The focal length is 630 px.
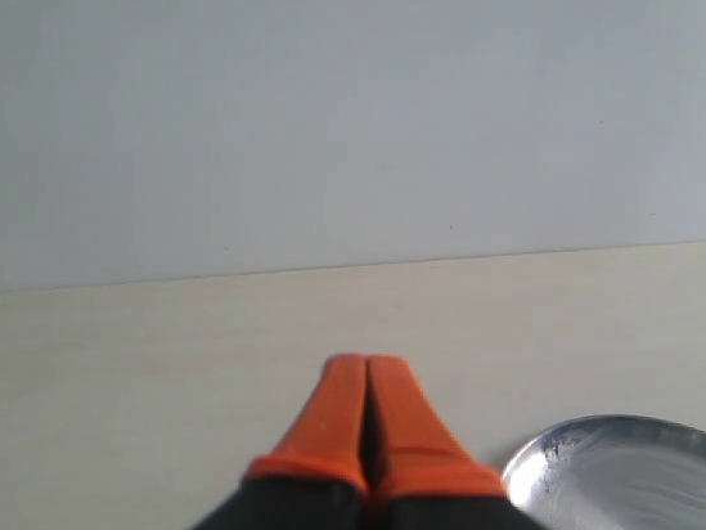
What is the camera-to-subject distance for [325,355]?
1.968 feet

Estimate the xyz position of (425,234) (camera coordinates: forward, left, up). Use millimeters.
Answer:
(711, -81, 34)

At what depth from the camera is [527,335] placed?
62.8 cm

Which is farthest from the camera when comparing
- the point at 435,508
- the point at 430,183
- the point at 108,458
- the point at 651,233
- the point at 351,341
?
the point at 651,233

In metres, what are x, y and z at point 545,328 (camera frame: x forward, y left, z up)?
(0.635, -0.193, -0.064)

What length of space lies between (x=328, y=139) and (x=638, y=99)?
325mm

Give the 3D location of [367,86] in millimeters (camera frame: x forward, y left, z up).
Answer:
(599, -14, 171)

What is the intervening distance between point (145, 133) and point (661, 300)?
55.4 centimetres

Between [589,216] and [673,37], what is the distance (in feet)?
0.680

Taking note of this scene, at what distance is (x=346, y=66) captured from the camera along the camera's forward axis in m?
0.585

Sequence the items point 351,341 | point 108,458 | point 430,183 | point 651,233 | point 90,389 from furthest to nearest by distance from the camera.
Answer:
point 651,233 > point 430,183 > point 351,341 > point 90,389 > point 108,458

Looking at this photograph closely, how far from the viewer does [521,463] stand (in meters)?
0.486

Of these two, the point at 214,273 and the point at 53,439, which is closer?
the point at 53,439

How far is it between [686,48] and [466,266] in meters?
0.315

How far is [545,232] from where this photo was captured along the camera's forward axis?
2.407 feet

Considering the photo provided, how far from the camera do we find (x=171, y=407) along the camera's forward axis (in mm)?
546

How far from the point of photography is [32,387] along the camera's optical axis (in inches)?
22.16

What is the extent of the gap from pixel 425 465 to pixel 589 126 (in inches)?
25.57

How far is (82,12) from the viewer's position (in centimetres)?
52.7

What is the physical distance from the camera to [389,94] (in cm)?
60.7

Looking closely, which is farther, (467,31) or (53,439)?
(467,31)

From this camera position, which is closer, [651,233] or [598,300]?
[598,300]

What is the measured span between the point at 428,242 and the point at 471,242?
51mm
